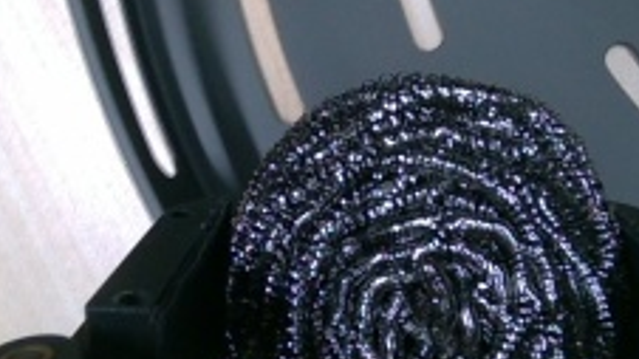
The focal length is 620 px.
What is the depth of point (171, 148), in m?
0.164
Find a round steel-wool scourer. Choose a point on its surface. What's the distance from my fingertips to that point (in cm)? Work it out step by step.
Where the fingertips would meet: at (395, 227), depth: about 11.2 cm
Round steel-wool scourer: at (419, 323), depth: about 6.4 cm
Ahead = object depth - fingertip depth = 6.4 - 11.2 = -4.8 cm
Right of the fingertips: about -0.1 cm
Down from the fingertips: about 0.7 cm
Distance = sqrt(ahead^2 + right^2 + down^2) = sqrt((-4.8)^2 + (-0.1)^2 + 0.7^2) = 4.9 cm
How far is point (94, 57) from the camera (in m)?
0.164
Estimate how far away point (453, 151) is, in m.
0.069
